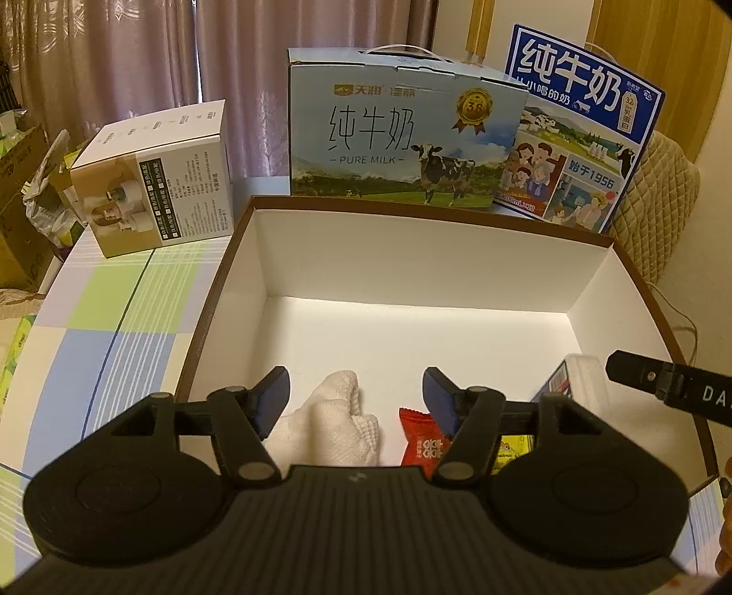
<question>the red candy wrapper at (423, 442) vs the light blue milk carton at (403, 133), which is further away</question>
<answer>That would be the light blue milk carton.</answer>
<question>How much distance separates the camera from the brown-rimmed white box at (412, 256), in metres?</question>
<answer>Looks like 0.293 metres.</answer>
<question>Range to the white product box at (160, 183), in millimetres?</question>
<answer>309 millimetres, roughly.</answer>
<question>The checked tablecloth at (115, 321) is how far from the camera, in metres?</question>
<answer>About 0.294 metres.</answer>
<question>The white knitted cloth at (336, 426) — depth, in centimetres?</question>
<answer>About 19.3 centimetres from the camera.</answer>
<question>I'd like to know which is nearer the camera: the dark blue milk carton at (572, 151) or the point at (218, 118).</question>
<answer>Going with the point at (218, 118).</answer>
